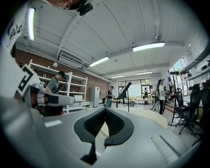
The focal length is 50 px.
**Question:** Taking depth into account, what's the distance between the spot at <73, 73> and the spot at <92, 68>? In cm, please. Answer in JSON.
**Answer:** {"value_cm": 128.0}

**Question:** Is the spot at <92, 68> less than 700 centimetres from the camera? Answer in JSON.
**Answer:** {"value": true}

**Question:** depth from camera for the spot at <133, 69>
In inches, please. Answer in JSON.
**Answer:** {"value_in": 115.7}

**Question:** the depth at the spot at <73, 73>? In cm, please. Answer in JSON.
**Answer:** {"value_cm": 257.2}

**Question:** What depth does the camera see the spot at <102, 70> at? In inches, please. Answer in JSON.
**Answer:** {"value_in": 142.1}

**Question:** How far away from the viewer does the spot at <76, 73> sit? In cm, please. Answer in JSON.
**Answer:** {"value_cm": 272.5}

